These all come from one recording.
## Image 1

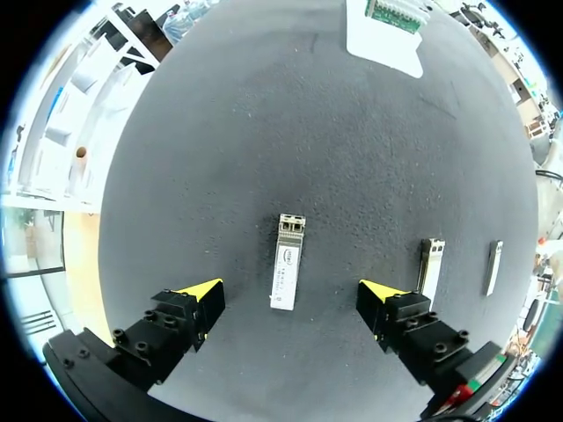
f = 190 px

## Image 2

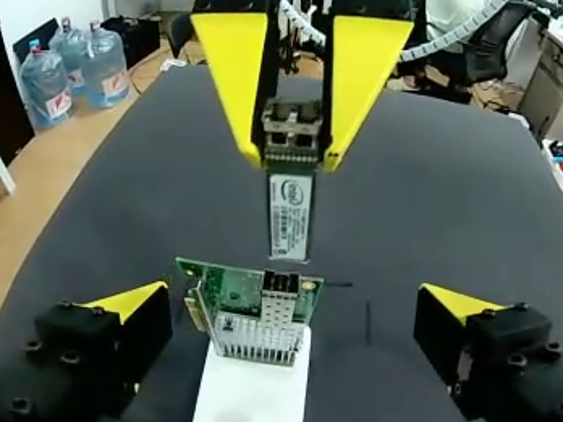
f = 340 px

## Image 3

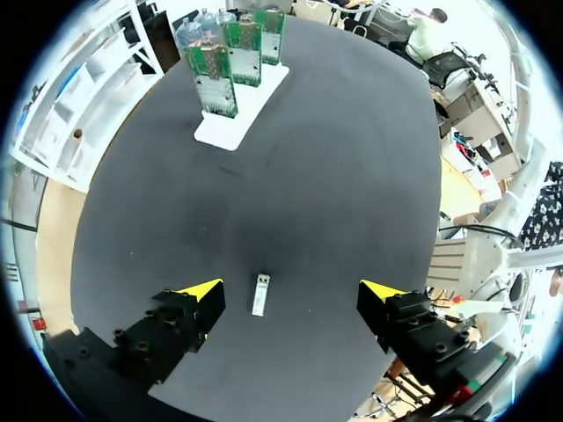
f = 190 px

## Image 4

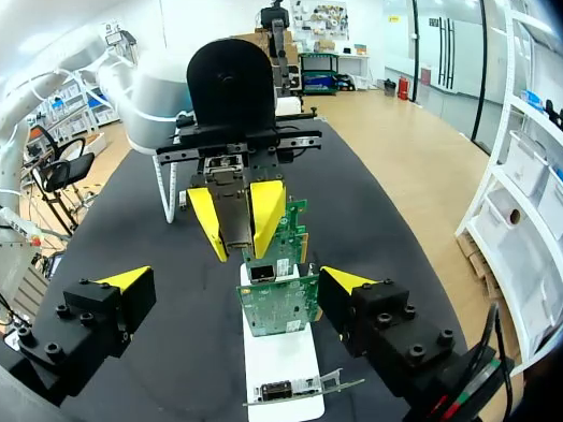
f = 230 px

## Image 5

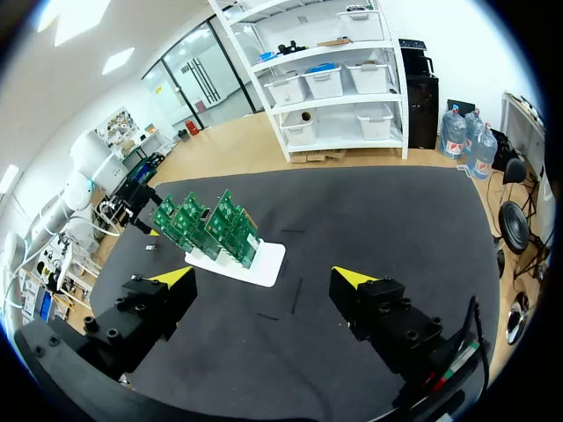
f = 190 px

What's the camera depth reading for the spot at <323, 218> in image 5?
About 33.1 centimetres.
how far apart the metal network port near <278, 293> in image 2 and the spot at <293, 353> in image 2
About 8.9 centimetres.
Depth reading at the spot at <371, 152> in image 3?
About 28.0 centimetres.
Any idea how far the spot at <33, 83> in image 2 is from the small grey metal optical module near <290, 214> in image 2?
About 191.0 centimetres.
